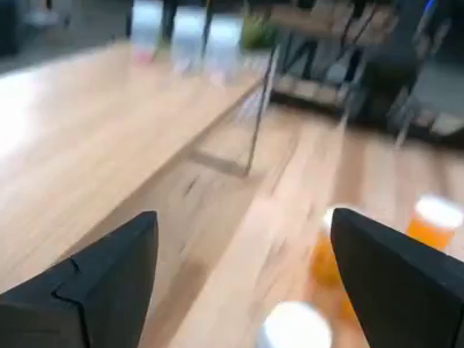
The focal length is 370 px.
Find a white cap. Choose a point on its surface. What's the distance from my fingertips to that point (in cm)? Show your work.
Where the fingertips would meet: pixel (245, 228), depth ≈ 11.0 cm
White cap: pixel (294, 343), depth ≈ 21.3 cm
Ahead = object depth − fingertip depth = 21.3 − 11.0 = 10.3 cm
Right of the fingertips ≈ 3.8 cm
Down from the fingertips ≈ 8.5 cm
Distance = √(ahead² + right² + down²) = √(10.3² + 3.8² + 8.5²) = 13.9 cm
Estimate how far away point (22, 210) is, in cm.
19.0
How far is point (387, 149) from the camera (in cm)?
66.1
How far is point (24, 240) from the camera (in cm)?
17.2
